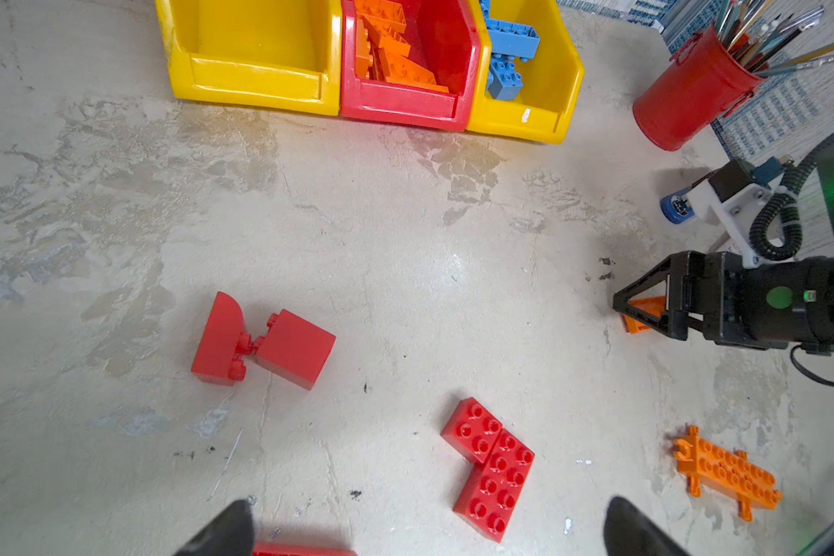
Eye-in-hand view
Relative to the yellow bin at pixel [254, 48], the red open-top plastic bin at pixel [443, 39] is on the right in the image.
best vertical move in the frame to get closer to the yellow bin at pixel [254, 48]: up
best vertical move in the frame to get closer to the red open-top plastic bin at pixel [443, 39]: up
